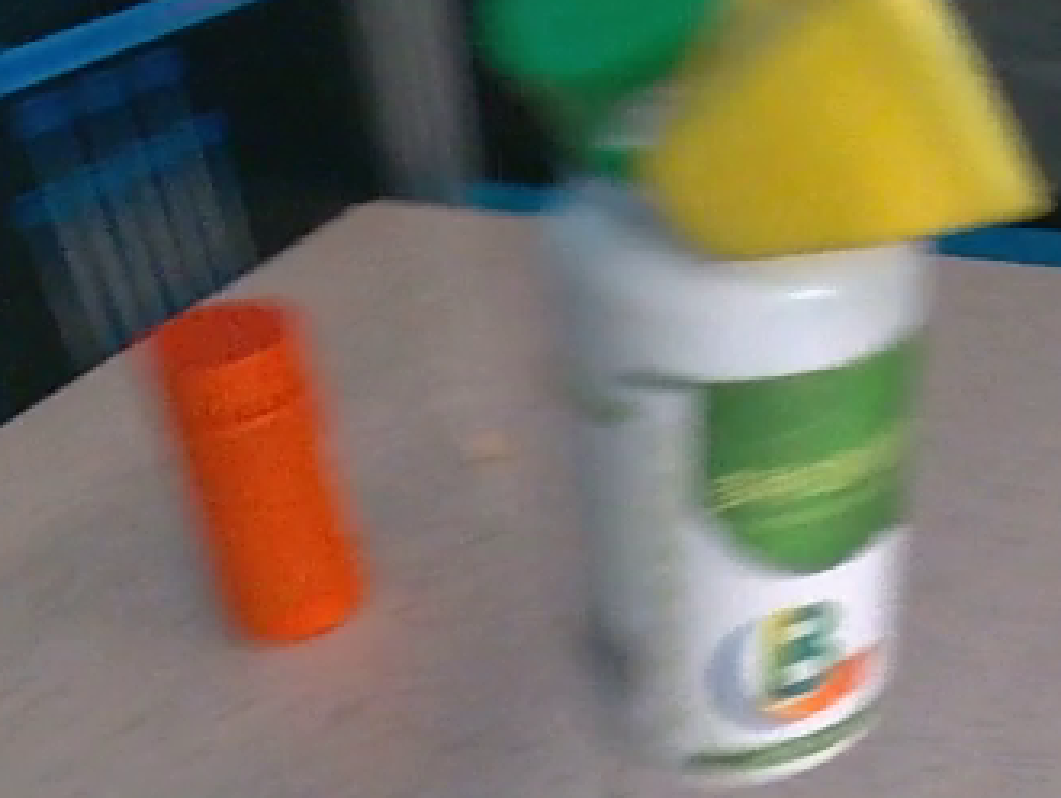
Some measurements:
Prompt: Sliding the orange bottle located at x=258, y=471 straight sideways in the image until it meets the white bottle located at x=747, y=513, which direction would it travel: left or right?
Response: Right.

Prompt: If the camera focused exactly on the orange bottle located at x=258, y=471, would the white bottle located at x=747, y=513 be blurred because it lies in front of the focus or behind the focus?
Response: In front of the focus.

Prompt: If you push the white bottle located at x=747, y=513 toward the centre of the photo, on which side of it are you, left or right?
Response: Right.

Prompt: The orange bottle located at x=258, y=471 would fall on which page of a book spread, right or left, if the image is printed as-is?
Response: Left.

